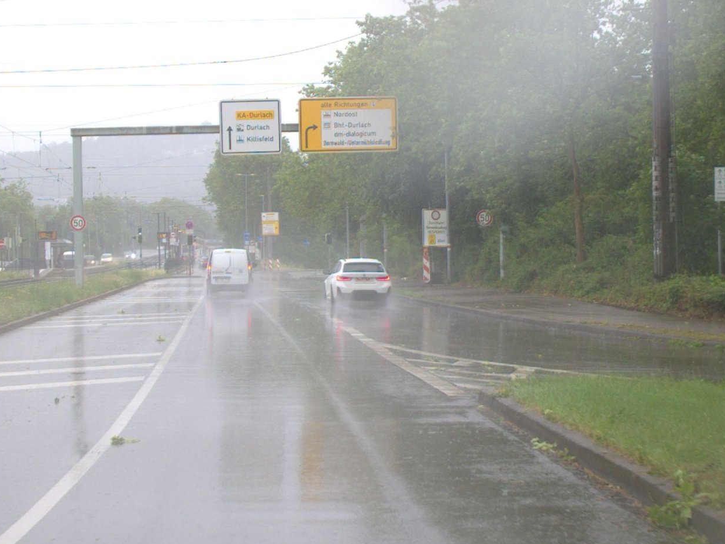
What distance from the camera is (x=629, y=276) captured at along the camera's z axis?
55.3 metres

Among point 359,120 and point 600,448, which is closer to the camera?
point 600,448

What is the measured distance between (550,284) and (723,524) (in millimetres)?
55545

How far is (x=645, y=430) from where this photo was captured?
15328 millimetres

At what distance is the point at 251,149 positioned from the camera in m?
73.9

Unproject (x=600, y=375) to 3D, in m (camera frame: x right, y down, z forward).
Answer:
(2.57, 1.11, 21.74)

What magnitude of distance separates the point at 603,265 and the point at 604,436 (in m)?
46.0

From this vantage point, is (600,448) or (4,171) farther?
(4,171)

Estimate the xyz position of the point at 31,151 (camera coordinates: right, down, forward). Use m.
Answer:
(-12.16, -4.39, 73.22)

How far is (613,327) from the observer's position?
40.3 metres

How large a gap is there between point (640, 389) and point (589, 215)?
4809 centimetres

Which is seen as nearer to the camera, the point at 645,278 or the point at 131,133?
the point at 645,278

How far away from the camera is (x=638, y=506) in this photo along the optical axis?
1252cm

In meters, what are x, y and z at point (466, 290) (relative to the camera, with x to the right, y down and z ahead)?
(3.87, 0.67, 74.23)

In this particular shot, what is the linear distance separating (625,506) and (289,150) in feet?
203

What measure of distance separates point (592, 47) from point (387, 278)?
30.6ft

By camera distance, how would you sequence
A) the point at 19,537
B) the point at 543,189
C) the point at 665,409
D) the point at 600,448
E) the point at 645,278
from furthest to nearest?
the point at 543,189 → the point at 645,278 → the point at 665,409 → the point at 600,448 → the point at 19,537

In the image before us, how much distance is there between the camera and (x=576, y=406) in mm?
17044

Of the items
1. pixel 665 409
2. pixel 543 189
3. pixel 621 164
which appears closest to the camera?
pixel 665 409

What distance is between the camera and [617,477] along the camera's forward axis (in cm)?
1387

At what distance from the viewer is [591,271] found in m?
59.7

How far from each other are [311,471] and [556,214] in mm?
13047

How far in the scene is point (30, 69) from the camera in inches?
2865
